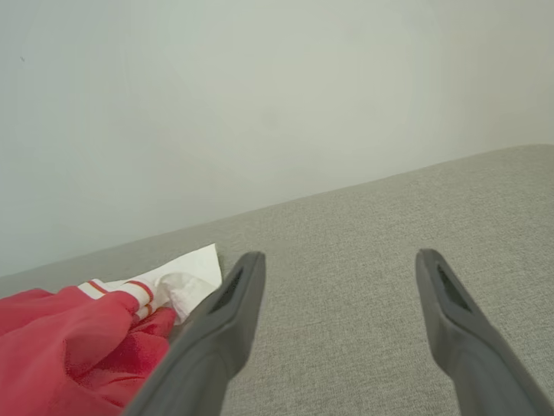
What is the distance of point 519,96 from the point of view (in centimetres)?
57.2

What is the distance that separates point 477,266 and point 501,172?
0.185 m

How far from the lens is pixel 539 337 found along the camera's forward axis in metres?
0.182

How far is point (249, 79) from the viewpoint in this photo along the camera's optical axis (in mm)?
612

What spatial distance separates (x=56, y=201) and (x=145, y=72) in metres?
0.273

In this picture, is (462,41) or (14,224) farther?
(14,224)

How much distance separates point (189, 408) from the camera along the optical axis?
6.7cm

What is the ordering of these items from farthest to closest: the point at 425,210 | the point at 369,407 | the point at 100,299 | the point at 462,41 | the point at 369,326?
the point at 462,41
the point at 425,210
the point at 100,299
the point at 369,326
the point at 369,407

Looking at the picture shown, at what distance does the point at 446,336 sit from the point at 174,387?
5.6 cm

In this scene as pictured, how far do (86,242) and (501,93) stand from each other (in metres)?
0.757

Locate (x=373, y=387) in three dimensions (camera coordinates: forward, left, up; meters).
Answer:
(0.193, -0.052, -0.099)

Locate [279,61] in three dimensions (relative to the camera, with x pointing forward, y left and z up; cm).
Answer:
(59.8, -0.7, 21.8)

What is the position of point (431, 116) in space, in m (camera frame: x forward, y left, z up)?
(0.600, -0.253, 0.152)

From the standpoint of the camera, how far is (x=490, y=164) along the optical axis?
0.410m

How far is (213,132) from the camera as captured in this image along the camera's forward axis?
0.646m

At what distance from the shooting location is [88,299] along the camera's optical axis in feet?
0.969

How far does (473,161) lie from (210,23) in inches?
16.38

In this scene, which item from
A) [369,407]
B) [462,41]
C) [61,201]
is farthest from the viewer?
[61,201]

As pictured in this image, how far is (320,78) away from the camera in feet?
1.966

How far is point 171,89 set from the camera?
0.628m

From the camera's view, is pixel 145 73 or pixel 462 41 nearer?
pixel 462 41

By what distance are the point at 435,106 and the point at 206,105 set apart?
0.361m

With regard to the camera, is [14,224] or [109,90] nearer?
[109,90]
